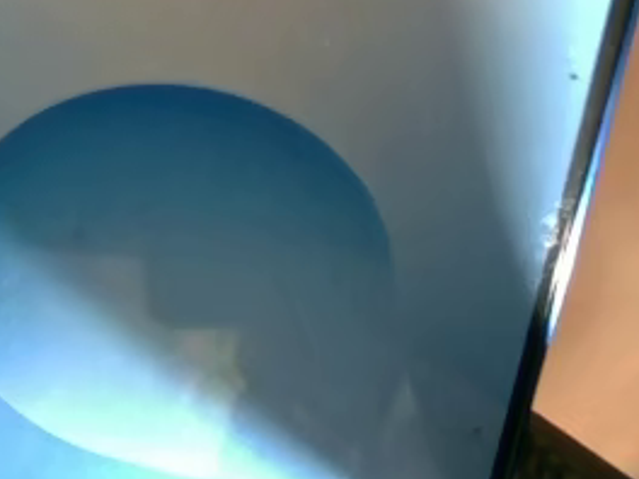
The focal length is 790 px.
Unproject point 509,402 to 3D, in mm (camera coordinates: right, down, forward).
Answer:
(19, 17, 88)

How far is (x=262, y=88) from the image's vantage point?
68mm

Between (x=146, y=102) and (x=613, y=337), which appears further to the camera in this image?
(x=613, y=337)

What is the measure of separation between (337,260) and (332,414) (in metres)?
0.019

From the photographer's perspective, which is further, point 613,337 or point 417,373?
point 613,337

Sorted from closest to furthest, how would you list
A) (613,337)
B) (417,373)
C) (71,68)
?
(71,68) < (417,373) < (613,337)

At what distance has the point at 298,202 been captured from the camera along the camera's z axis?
0.074 metres

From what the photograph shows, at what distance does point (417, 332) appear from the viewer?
0.083 meters

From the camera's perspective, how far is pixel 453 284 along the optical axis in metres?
0.080

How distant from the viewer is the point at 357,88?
6.9 cm

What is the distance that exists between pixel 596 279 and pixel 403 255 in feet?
0.834

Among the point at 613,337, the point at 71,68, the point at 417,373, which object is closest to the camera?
the point at 71,68

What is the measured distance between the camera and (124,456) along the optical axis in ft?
0.281

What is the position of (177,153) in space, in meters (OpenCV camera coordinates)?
(-0.013, -0.008, 0.070)

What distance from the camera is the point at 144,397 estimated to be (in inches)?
3.24

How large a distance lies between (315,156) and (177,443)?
0.118 ft

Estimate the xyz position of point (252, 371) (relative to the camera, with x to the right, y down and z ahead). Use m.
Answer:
(-0.007, 0.013, 0.082)

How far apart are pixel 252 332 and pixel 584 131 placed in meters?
0.036

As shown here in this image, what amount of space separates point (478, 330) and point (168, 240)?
0.106 feet

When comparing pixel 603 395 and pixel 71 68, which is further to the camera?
pixel 603 395

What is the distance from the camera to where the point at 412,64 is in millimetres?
69

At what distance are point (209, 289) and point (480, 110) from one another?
30 mm

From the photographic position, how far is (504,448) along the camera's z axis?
9.3cm
